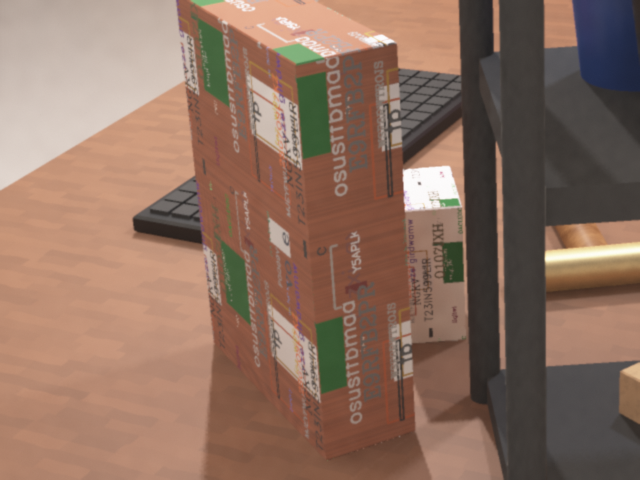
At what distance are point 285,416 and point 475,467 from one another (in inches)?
4.67

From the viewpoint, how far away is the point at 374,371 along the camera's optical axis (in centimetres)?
82.5

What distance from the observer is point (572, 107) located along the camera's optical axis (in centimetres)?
71.4

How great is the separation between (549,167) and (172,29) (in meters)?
3.120

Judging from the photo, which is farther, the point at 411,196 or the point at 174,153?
the point at 174,153

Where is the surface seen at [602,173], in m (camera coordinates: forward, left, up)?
(0.642, -0.118, 0.028)

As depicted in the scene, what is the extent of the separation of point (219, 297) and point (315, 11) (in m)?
0.202

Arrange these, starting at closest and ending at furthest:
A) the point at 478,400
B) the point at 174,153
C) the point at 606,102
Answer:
the point at 606,102
the point at 478,400
the point at 174,153

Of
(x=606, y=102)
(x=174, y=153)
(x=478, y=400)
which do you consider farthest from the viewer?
(x=174, y=153)

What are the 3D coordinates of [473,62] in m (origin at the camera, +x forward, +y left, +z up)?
(0.789, -0.079, 0.091)

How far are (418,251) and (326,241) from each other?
0.147 meters

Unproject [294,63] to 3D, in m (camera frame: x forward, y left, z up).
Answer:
(0.739, 0.012, 0.085)

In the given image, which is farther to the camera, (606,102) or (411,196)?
(411,196)

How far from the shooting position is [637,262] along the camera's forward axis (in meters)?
0.981

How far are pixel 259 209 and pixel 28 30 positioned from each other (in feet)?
10.052

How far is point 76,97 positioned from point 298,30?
257.0cm

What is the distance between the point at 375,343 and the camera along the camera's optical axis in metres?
0.819

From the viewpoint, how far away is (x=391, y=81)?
765 millimetres

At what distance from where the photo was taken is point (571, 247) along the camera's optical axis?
1014mm

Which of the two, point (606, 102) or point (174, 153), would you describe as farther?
point (174, 153)

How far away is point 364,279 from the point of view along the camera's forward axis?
0.801 meters

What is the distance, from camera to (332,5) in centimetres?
161.6

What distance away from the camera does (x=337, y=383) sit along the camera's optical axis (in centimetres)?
81.7
